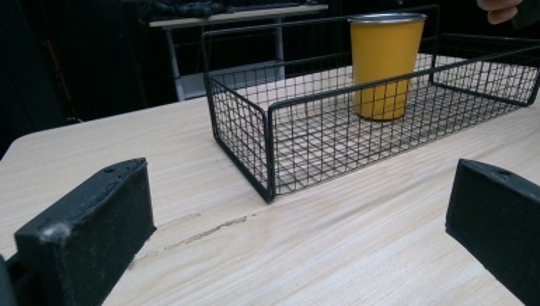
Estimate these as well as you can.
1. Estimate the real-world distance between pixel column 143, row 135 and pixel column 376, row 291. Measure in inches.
13.0 in.
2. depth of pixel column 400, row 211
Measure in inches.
8.7 in.
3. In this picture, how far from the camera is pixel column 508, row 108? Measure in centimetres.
37.2 cm.
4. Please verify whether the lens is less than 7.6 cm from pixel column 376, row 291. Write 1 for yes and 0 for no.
0
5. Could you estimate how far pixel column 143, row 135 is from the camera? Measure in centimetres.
39.2 cm.
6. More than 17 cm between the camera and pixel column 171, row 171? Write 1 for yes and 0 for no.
1
